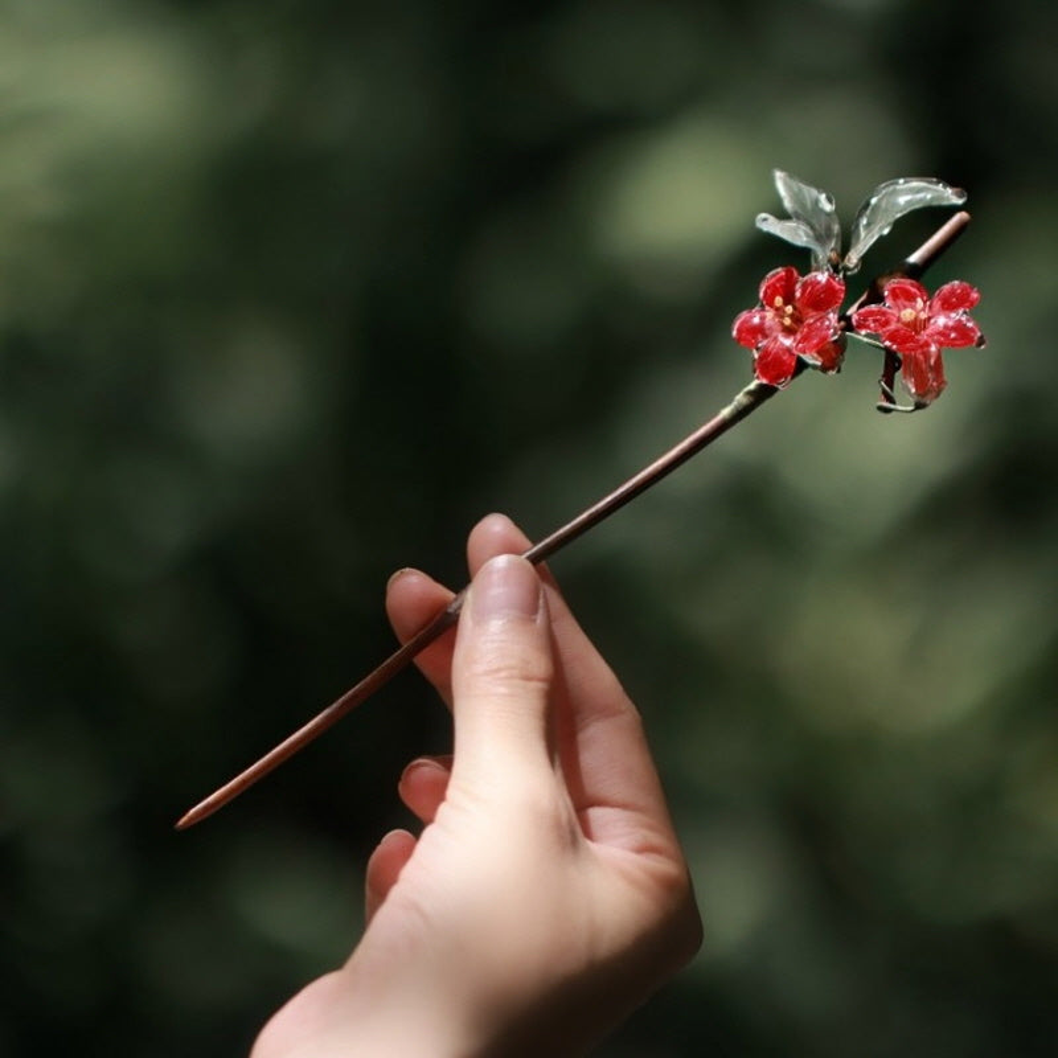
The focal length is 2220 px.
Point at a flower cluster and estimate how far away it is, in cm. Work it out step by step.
Position in the image: (819, 296)
Edge pixels: (758, 225), (983, 344)
Size in the image = sqrt((983 - 758)**2 + (344 - 225)**2) = 255 px
Actual size ~ 4.9 cm
Depth = focal length * actual size / size in the image = 2220 * 4.9 / 255 = 42.7 cm
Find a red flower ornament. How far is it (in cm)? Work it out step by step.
Position in the image: (922, 329)
Edge pixels: (919, 283), (926, 404)
Size in the image = sqrt((926 - 919)**2 + (404 - 283)**2) = 121 px
Actual size ~ 2.3 cm
Depth = focal length * actual size / size in the image = 2220 * 2.3 / 121 = 42.2 cm
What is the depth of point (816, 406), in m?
0.58
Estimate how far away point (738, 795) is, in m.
0.61
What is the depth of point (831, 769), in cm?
60.6
